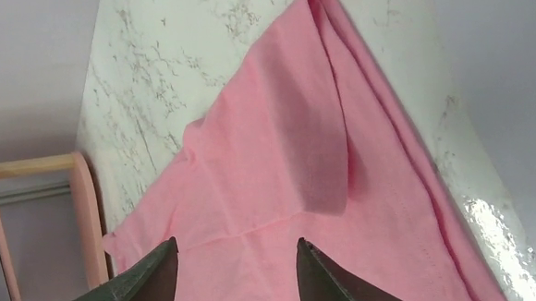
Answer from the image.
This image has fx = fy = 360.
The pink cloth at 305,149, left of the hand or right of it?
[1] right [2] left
1
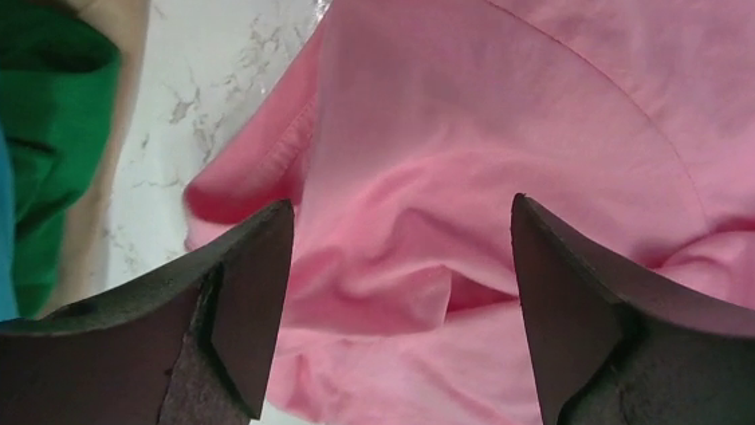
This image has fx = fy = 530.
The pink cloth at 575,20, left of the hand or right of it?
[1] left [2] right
2
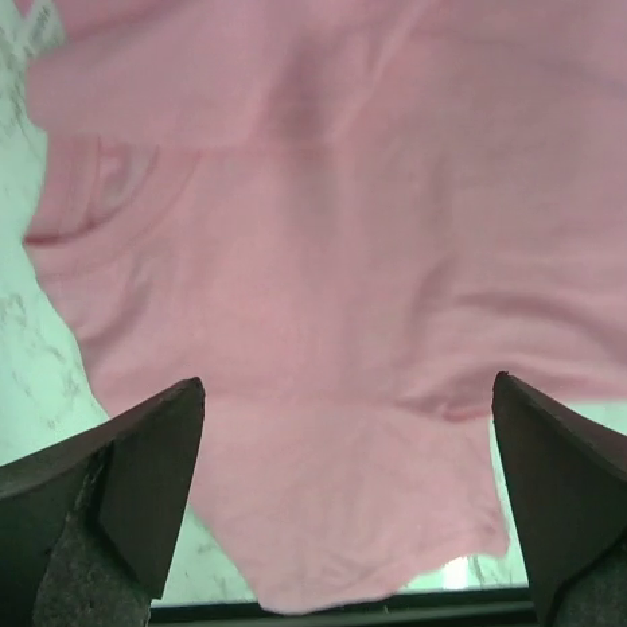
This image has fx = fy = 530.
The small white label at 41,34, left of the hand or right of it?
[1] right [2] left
2
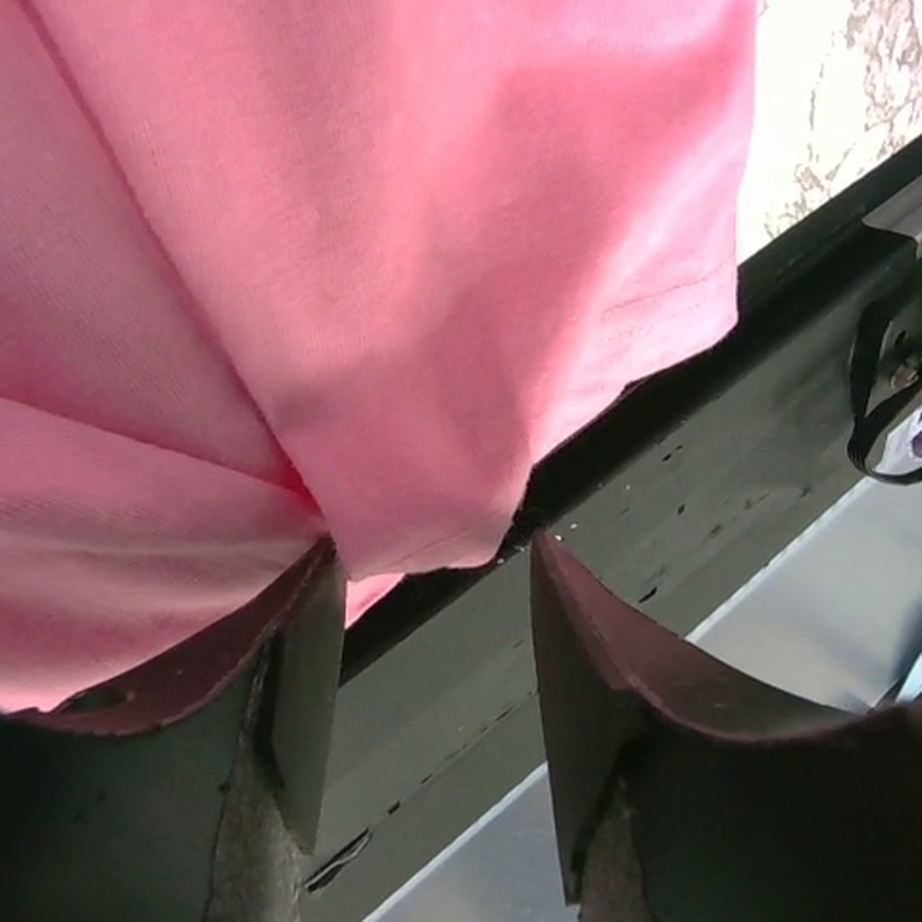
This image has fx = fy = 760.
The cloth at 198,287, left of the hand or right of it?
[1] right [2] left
2
